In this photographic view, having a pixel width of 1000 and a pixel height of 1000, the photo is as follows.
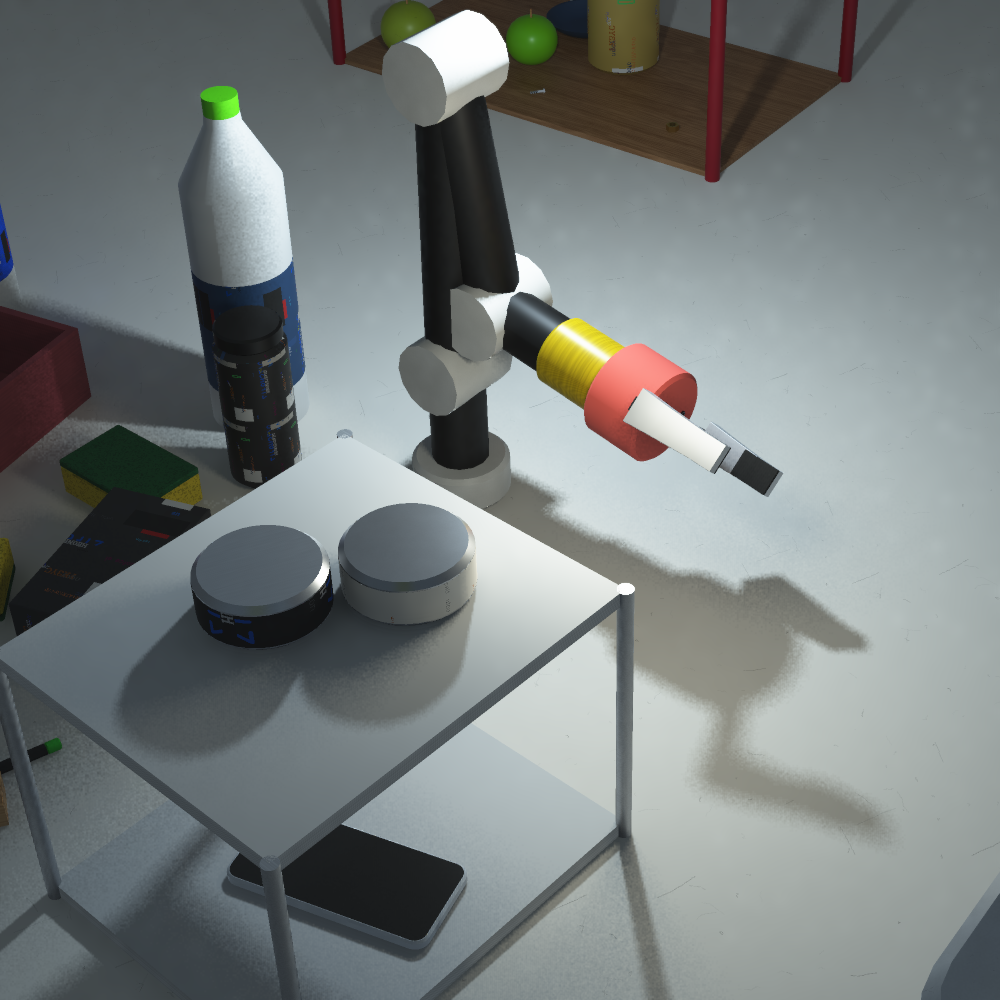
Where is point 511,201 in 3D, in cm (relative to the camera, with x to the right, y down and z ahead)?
(1.2, -31.8, 202.1)

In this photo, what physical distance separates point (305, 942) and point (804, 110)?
1275 mm

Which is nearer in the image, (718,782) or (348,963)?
(348,963)

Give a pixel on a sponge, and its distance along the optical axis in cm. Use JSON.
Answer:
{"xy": [128, 469], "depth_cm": 160.9}

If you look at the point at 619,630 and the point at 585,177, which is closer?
the point at 619,630

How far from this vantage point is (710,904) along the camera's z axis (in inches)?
49.70

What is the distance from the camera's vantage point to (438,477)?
158.5 cm

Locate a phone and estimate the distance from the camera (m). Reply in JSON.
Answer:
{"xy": [366, 885], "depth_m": 1.260}

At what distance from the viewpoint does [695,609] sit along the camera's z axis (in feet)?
4.91

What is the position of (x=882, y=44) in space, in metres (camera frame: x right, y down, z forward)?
(0.462, -0.550, 2.295)

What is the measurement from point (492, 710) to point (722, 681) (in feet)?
0.57

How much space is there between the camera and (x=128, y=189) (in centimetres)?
207.1

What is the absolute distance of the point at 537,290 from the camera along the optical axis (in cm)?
149.9

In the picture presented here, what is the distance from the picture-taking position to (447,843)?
4.256 ft

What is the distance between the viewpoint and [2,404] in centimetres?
164.7

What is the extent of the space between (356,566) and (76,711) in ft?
0.61

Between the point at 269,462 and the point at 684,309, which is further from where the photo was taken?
the point at 684,309

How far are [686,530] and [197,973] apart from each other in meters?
0.57

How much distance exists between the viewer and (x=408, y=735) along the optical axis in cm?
108.5
